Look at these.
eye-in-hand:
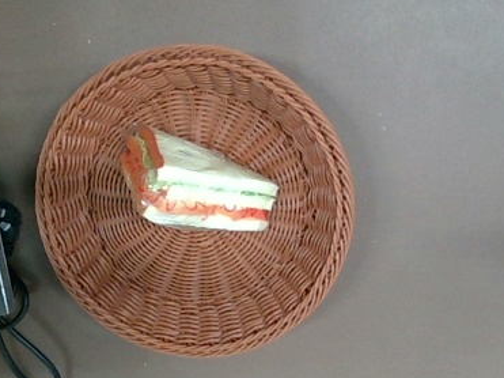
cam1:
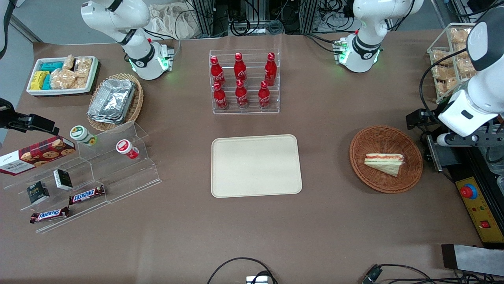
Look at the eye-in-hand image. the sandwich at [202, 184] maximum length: 0.145 m
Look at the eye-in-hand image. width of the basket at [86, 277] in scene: 0.292 m
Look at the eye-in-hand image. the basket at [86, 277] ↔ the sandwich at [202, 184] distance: 0.175 m
